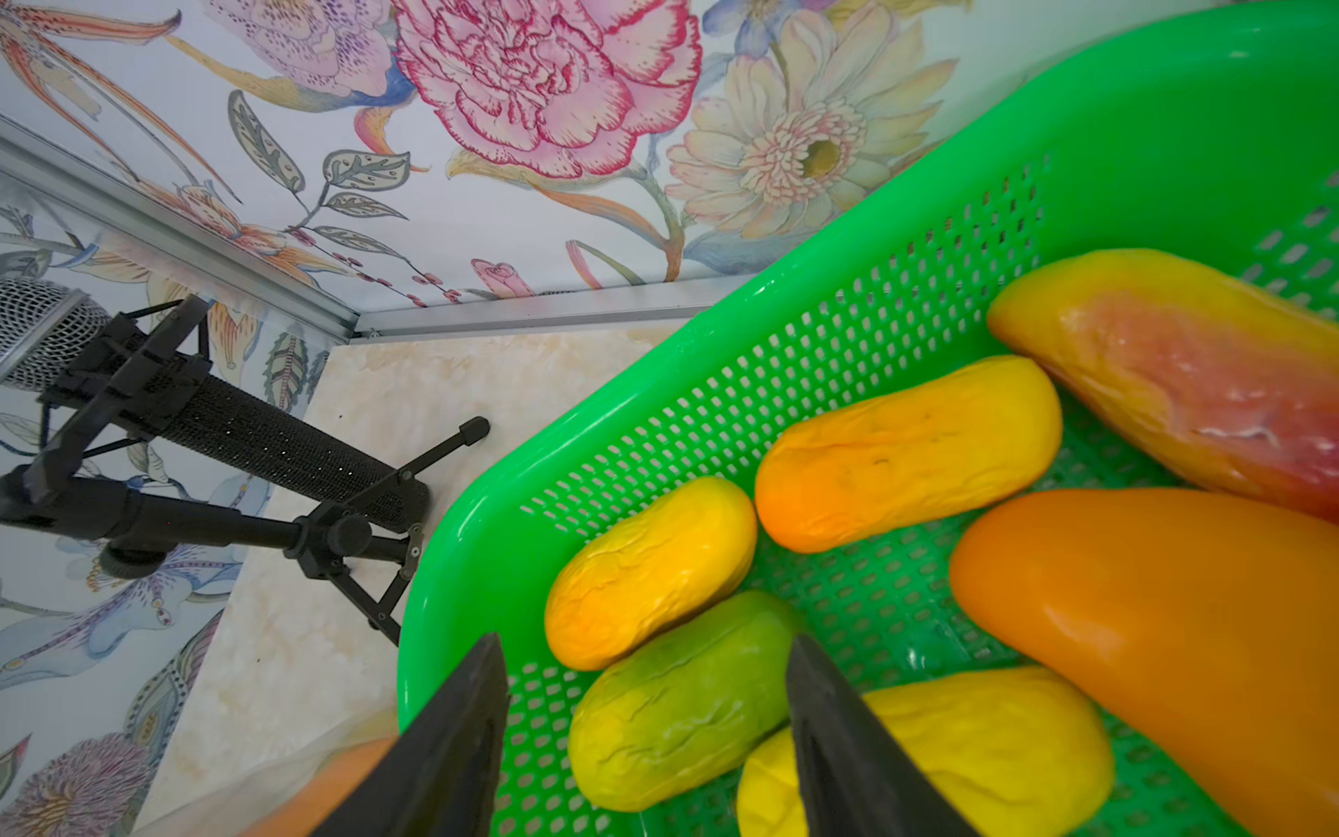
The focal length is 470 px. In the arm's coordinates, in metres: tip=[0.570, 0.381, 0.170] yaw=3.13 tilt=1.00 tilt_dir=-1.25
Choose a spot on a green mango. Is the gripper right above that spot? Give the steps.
Green mango: pixel (671, 719)
Where the gripper would land: (770, 661)
Error right in the picture ≈ -0.034 m
Error up in the picture ≈ -0.017 m
Picture right, in the arm's axes = (cos(yaw), sin(yaw)) = (cos(3.13), sin(3.13)) = (-1.000, 0.012)
Picture up, in the arm's axes = (-sin(yaw), cos(yaw)) = (-0.012, -1.000)
Move = error right × picture right + error up × picture up = -0.034 × (-1.000, 0.012) + (-0.017) × (-0.012, -1.000) = (0.034, 0.017) m
Goal = tip + move = (0.570, 0.381) + (0.034, 0.017) = (0.604, 0.398) m
Distance to move = √(0.034² + 0.017²) = 0.038 m
Lined up (within 0.02 m)? 0.038 ≥ 0.02, so no
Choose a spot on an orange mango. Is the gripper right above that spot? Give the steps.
Orange mango: pixel (1201, 364)
Where the gripper would land: (770, 661)
Error right in the picture ≈ 0.142 m
Error up in the picture ≈ 0.080 m
Picture right, in the arm's axes = (cos(yaw), sin(yaw)) = (cos(3.13), sin(3.13)) = (-1.000, 0.012)
Picture up, in the arm's axes = (-sin(yaw), cos(yaw)) = (-0.012, -1.000)
Move = error right × picture right + error up × picture up = 0.142 × (-1.000, 0.012) + 0.080 × (-0.012, -1.000) = (-0.143, -0.078) m
Goal = tip + move = (0.570, 0.381) + (-0.143, -0.078) = (0.427, 0.303) m
Distance to move = √((-0.143)² + (-0.078)²) = 0.163 m
Lined up (within 0.02 m)? 0.163 ≥ 0.02, so no
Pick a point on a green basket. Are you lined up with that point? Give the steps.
Green basket: pixel (1169, 144)
Where the gripper would land: (770, 661)
Error right in the picture ≈ 0.152 m
Error up in the picture ≈ 0.145 m
Picture right, in the arm's axes = (cos(yaw), sin(yaw)) = (cos(3.13), sin(3.13)) = (-1.000, 0.012)
Picture up, in the arm's axes = (-sin(yaw), cos(yaw)) = (-0.012, -1.000)
Move = error right × picture right + error up × picture up = 0.152 × (-1.000, 0.012) + 0.145 × (-0.012, -1.000) = (-0.154, -0.143) m
Goal = tip + move = (0.570, 0.381) + (-0.154, -0.143) = (0.416, 0.238) m
Distance to move = √((-0.154)² + (-0.143)²) = 0.210 m
Lined up (within 0.02 m)? 0.210 ≥ 0.02, so no
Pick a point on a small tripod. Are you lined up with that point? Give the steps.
Small tripod: pixel (141, 547)
Where the gripper would land: (770, 661)
Error right in the picture ≈ -0.259 m
Error up in the picture ≈ 0.039 m
Picture right, in the arm's axes = (cos(yaw), sin(yaw)) = (cos(3.13), sin(3.13)) = (-1.000, 0.012)
Picture up, in the arm's axes = (-sin(yaw), cos(yaw)) = (-0.012, -1.000)
Move = error right × picture right + error up × picture up = -0.259 × (-1.000, 0.012) + 0.039 × (-0.012, -1.000) = (0.259, -0.042) m
Goal = tip + move = (0.570, 0.381) + (0.259, -0.042) = (0.829, 0.339) m
Distance to move = √(0.259² + (-0.042)²) = 0.262 m
Lined up (within 0.02 m)? 0.262 ≥ 0.02, so no
